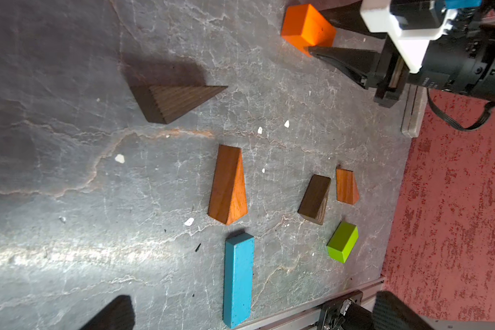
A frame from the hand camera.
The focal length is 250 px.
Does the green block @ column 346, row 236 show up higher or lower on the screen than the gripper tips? higher
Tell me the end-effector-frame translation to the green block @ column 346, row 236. 16.3 cm right; 21.5 cm down; 27.5 cm forward
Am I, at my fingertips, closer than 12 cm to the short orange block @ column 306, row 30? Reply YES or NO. NO
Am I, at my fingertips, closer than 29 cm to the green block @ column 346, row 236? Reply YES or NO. NO
